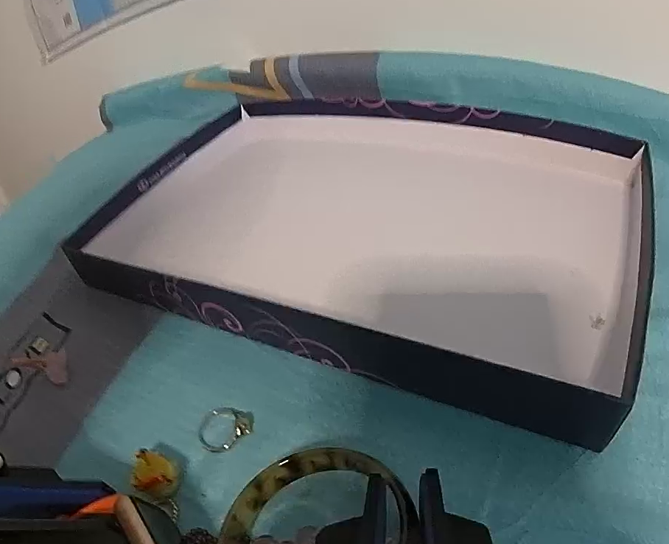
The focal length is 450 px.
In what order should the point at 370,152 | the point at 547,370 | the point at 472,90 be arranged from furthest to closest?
the point at 472,90 → the point at 370,152 → the point at 547,370

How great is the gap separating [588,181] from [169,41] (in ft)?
1.56

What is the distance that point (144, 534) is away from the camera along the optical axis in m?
0.11

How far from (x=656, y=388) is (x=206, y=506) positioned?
16.9 centimetres

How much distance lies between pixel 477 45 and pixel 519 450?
308 mm

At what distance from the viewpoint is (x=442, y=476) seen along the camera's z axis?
12.7 centimetres

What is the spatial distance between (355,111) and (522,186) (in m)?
0.13

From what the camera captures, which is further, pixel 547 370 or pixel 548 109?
pixel 548 109

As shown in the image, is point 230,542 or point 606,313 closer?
point 230,542

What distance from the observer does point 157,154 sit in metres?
0.41

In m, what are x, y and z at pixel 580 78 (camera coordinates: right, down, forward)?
(0.168, -0.152, 0.273)

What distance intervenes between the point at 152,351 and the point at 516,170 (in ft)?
0.72

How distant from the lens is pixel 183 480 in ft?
0.48

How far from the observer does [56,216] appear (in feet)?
1.21

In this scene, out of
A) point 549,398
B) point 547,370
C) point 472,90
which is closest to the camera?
point 549,398

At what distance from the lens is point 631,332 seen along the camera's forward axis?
0.460 ft

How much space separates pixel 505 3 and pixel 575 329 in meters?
0.26

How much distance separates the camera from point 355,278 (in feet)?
0.67

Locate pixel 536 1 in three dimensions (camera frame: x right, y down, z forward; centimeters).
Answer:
(13.3, -20.9, 26.7)

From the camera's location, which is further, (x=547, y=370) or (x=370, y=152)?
(x=370, y=152)

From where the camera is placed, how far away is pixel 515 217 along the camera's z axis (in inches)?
8.53

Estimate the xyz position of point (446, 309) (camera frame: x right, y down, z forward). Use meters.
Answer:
(0.045, 0.015, 0.178)

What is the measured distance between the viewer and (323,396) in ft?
0.53
